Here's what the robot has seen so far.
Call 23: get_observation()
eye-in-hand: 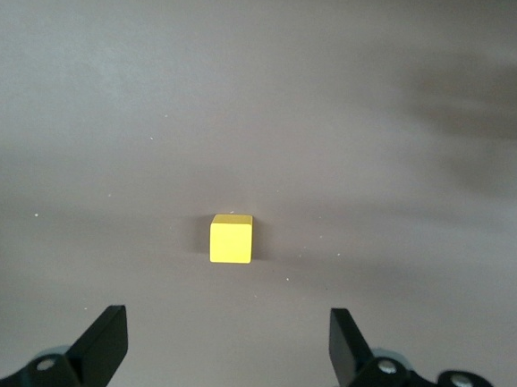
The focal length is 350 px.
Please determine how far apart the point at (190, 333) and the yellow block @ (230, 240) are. 17.7 centimetres
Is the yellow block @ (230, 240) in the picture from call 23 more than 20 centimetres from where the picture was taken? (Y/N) Y
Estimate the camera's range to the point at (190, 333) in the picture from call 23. 49.5 centimetres
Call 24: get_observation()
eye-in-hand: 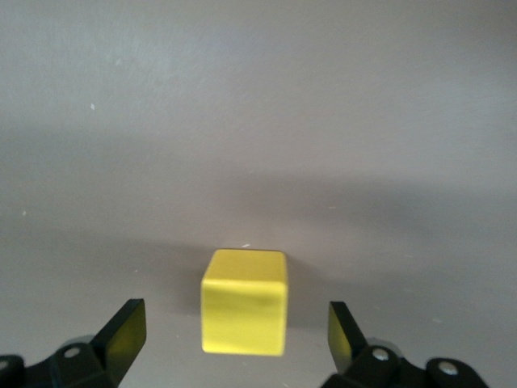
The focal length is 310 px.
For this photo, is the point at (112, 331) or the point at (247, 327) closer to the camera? The point at (112, 331)
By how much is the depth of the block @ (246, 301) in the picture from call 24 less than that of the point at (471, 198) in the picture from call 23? 28.0 centimetres
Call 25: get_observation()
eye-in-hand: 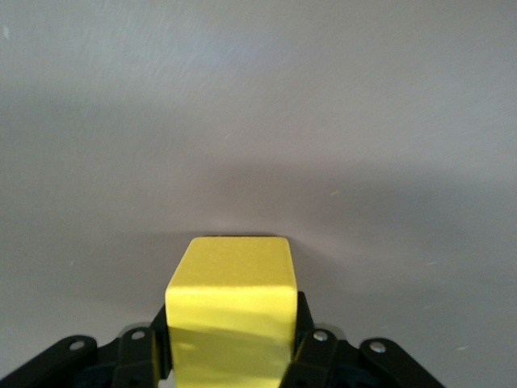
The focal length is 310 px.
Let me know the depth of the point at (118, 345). 11.1 centimetres
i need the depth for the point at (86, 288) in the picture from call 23 48.2 centimetres
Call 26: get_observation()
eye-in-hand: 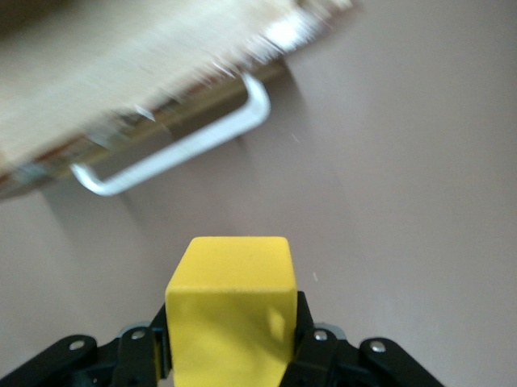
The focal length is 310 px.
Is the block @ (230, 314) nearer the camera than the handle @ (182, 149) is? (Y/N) Y
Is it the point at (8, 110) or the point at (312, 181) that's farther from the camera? The point at (312, 181)
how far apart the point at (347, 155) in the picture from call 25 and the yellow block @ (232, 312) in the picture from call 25 9.1 centimetres
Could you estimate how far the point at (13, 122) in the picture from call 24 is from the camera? 21.1 centimetres
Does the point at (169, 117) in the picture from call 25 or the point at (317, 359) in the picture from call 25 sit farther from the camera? The point at (169, 117) in the picture from call 25
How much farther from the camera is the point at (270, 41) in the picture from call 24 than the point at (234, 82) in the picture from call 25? 4.7 centimetres
